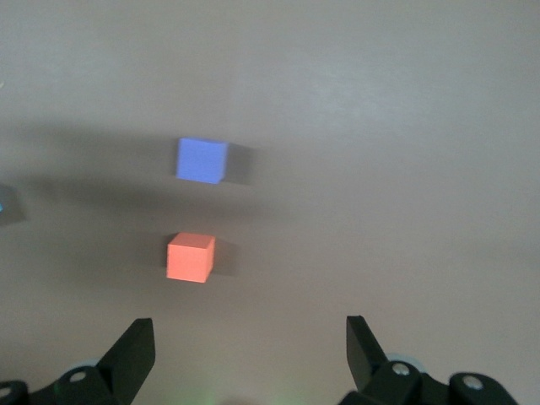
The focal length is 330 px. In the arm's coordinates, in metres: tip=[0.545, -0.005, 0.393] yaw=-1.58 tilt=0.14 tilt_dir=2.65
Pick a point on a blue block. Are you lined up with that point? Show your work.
Blue block: pixel (201, 156)
Going straight down, the gripper lands at: (278, 184)
Error right in the image ≈ -0.110 m
Error up in the image ≈ 0.053 m
Image right, in the arm's axes = (cos(yaw), sin(yaw)) = (cos(-1.58), sin(-1.58)) = (-0.009, -1.000)
Image up, in the arm's axes = (-sin(yaw), cos(yaw)) = (1.000, -0.009)
Move = error right * image right + error up * image up = -0.110 * (-0.009, -1.000) + 0.053 * (1.000, -0.009) = (0.054, 0.110) m
New position = tip + move = (0.545, -0.005) + (0.054, 0.110) = (0.599, 0.105) m
Distance to move = sqrt(0.054^2 + 0.110^2) = 0.123 m
Lined up (within 0.02 m)? 0.123 >= 0.02, so no
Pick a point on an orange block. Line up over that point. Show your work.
Orange block: pixel (190, 252)
Going straight down, the gripper lands at: (278, 184)
Error right in the image ≈ -0.139 m
Error up in the image ≈ -0.100 m
Image right, in the arm's axes = (cos(yaw), sin(yaw)) = (cos(-1.58), sin(-1.58)) = (-0.009, -1.000)
Image up, in the arm's axes = (-sin(yaw), cos(yaw)) = (1.000, -0.009)
Move = error right * image right + error up * image up = -0.139 * (-0.009, -1.000) + (-0.100) * (1.000, -0.009) = (-0.099, 0.140) m
New position = tip + move = (0.545, -0.005) + (-0.099, 0.140) = (0.446, 0.135) m
Distance to move = sqrt((-0.099)^2 + 0.140^2) = 0.171 m
Lined up to begin with (within 0.02 m)? 0.171 >= 0.02, so no
